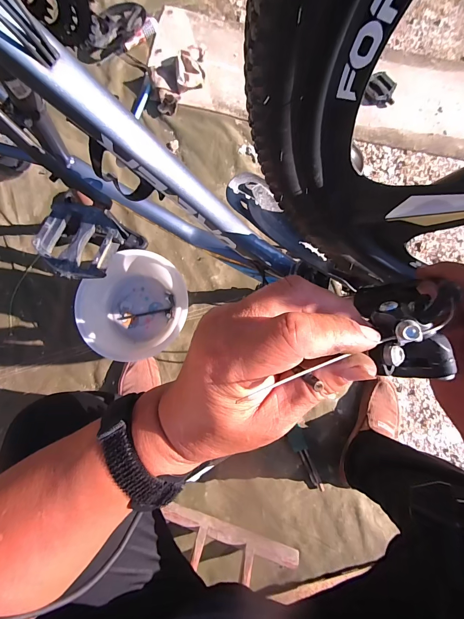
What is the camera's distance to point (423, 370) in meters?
0.174

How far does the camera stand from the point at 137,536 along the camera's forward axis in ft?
1.045

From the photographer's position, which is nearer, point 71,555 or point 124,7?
point 71,555

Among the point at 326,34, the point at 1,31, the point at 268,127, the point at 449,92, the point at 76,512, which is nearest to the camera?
the point at 326,34

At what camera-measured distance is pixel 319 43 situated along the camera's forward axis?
162mm

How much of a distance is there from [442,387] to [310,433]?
0.542 meters

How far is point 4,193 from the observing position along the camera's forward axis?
776mm

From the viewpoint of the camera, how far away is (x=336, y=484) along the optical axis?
0.699m

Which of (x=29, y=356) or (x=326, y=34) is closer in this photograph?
(x=326, y=34)

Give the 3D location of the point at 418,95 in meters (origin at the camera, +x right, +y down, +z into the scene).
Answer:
(0.501, -0.574, 0.832)

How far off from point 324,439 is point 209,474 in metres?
0.280

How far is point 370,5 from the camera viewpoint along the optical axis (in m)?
0.151

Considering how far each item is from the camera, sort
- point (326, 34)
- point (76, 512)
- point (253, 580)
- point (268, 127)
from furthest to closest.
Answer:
point (253, 580), point (268, 127), point (76, 512), point (326, 34)

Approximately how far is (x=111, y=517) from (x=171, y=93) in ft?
2.944

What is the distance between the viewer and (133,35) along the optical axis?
81.3 centimetres

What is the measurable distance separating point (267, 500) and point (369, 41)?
0.784 metres

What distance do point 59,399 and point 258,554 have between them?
59.4cm

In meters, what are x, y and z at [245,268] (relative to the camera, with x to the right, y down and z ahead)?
(0.026, -0.079, 0.588)

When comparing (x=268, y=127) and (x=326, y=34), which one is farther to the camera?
(x=268, y=127)

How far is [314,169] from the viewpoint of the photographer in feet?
0.843

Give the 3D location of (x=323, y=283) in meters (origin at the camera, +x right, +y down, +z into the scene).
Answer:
(0.143, -0.041, 0.485)

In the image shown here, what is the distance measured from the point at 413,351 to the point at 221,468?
663mm

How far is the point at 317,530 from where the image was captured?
0.698 m
